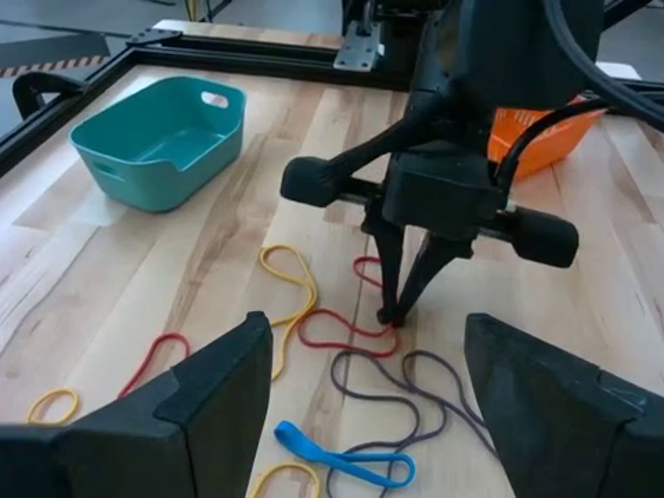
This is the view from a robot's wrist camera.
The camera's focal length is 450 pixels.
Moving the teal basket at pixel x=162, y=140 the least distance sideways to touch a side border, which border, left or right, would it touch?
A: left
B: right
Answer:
A
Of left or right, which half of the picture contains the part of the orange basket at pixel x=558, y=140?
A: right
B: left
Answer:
A
